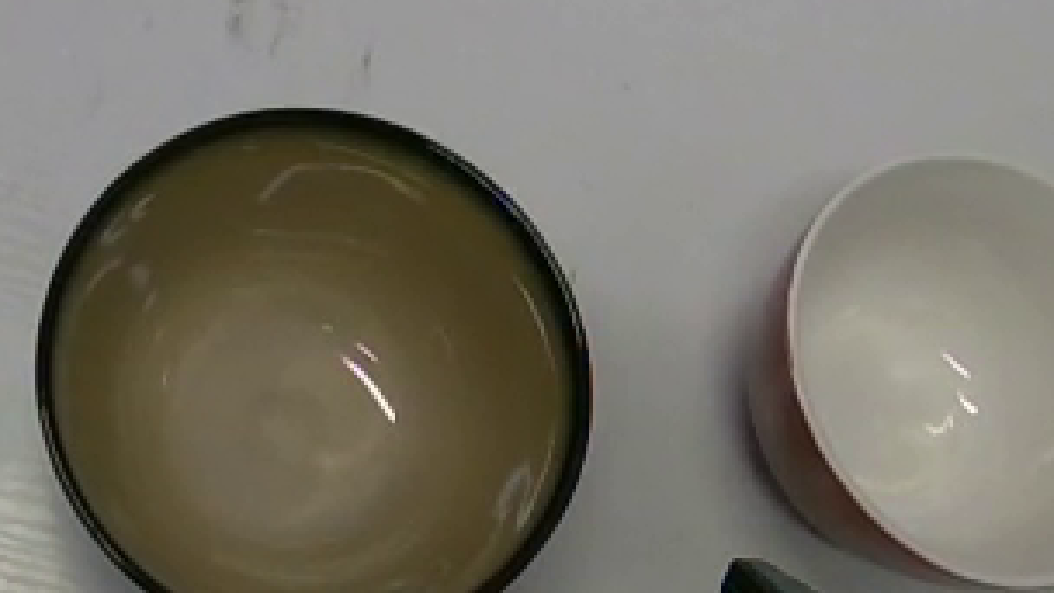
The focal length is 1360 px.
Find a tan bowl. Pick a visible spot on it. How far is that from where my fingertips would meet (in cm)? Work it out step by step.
Where the fingertips would meet: pixel (321, 583), depth ≈ 14.9 cm
Tan bowl: pixel (313, 369), depth ≈ 34.8 cm
Forward = object depth - fingertip depth = 34.8 - 14.9 = 19.9 cm
Right of the fingertips ≈ -1.0 cm
Down from the fingertips ≈ -3.1 cm
Straight-line distance = √(forward² + right² + down²) = √(19.9² + (-1.0)² + (-3.1)²) = 20.2 cm
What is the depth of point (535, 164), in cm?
39.6
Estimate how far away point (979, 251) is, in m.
0.38
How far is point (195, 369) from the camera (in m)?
0.34
